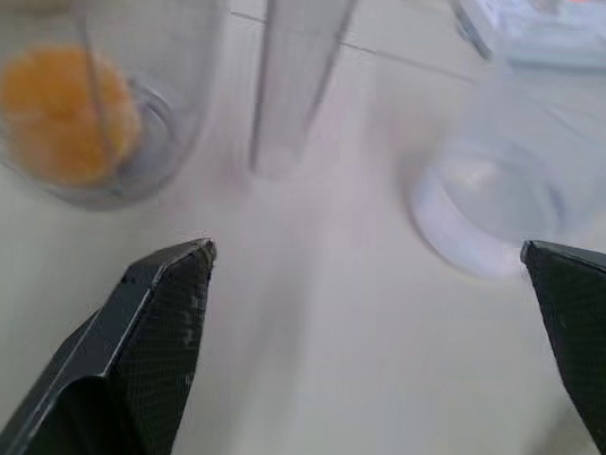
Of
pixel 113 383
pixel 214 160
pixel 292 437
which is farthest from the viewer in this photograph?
pixel 214 160

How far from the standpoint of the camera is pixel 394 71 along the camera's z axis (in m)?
0.37

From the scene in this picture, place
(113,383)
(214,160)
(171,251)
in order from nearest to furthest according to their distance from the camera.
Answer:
(113,383), (171,251), (214,160)

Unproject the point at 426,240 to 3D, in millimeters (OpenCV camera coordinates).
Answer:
(77, 8, 279)

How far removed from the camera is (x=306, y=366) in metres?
0.21

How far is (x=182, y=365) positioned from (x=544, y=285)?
0.07 metres

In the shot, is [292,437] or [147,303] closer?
[147,303]

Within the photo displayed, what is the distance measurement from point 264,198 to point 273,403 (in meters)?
0.11

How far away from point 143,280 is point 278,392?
14.7 centimetres

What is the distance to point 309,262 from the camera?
24.5cm

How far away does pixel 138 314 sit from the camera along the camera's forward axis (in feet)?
0.21

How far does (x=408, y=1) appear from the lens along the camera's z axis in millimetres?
456

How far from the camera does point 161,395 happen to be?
0.07m

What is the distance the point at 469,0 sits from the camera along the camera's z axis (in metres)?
0.47

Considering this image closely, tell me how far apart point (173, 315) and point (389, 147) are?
0.26 metres

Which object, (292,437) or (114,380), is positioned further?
(292,437)

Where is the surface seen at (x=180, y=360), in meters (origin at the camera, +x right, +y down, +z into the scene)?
(-0.021, 0.023, 0.077)

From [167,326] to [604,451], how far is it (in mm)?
74

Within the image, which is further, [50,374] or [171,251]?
[171,251]

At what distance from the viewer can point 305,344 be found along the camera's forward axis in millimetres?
217

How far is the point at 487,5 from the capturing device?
18.17 inches

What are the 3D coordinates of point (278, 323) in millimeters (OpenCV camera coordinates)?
(-12, 47, 219)

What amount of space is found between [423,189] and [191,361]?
0.810ft
